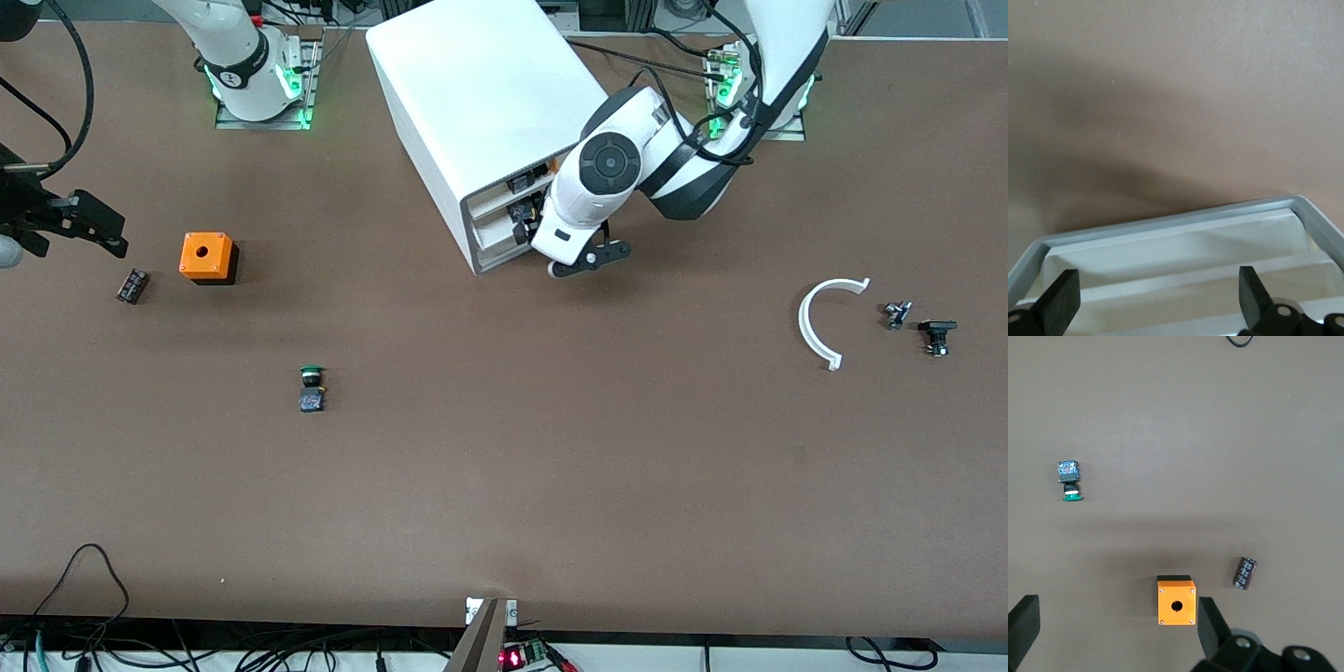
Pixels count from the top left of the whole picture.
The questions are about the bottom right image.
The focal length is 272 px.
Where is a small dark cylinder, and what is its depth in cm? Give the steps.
Pixel: (1245, 572)
Opposite edges: (1239, 587), (1250, 558)
Apparent size = √((1250 − 1239)² + (587 − 558)²) = 31 px
Physical size ≈ 6.3 cm
Depth = focal length × physical size ÷ apparent size = 272 × 6.3 ÷ 31 = 55.3 cm
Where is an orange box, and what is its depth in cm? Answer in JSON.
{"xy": [1176, 601], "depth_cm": 53.1}
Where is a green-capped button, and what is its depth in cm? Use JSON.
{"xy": [1069, 482], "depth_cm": 53.8}
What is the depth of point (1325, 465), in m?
0.545
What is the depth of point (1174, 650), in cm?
59.7
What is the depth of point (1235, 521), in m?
0.561
